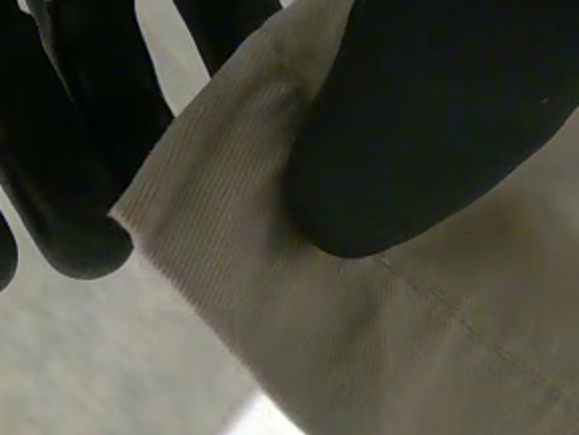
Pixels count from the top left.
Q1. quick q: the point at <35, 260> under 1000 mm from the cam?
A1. Yes

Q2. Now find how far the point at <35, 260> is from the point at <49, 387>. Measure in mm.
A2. 114 mm

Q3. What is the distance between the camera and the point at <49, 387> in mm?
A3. 669 mm

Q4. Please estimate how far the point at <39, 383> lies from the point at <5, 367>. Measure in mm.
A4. 33 mm

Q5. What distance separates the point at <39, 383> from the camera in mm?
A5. 665 mm

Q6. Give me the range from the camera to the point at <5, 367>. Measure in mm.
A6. 653 mm

